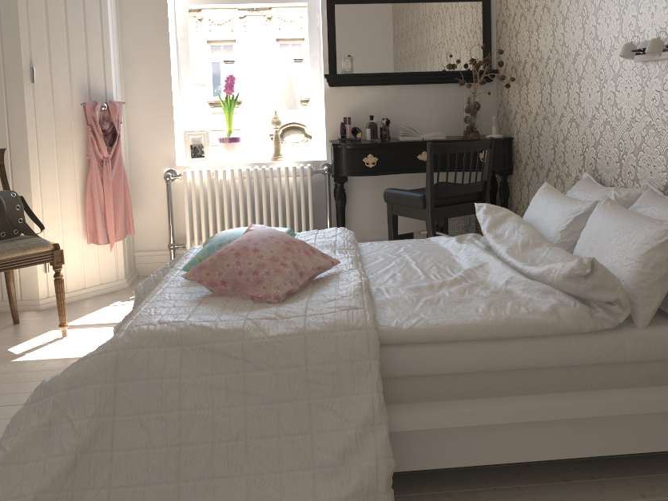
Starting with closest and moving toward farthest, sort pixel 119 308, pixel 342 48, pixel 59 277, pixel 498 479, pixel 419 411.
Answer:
pixel 419 411 → pixel 498 479 → pixel 59 277 → pixel 119 308 → pixel 342 48

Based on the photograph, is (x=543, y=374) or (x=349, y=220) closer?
(x=543, y=374)

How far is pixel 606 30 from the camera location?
9.20ft

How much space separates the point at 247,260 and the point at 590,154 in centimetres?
173

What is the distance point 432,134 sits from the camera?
4.25 m

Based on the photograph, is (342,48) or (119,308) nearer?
(119,308)

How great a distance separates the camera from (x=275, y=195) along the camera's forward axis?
14.9ft

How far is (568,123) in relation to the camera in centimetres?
330

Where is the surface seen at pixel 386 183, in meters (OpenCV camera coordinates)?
(0.34, -0.44, 4.56)

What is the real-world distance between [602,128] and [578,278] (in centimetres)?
121

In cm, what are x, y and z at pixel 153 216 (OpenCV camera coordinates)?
(-114, -22, 454)

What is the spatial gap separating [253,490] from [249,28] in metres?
3.45

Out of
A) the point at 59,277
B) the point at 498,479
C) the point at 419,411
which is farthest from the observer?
the point at 59,277

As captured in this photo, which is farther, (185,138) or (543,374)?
(185,138)

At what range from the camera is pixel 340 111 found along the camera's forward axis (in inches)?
175

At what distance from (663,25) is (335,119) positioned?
240cm

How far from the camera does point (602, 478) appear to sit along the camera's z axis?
6.81 ft

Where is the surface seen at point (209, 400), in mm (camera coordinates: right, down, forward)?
(-312, 374, 1856)

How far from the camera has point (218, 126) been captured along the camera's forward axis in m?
4.68

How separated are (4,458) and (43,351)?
1.62 m

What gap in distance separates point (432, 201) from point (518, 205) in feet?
2.83

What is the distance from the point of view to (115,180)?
13.7 ft

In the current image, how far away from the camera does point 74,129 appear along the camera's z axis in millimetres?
3950
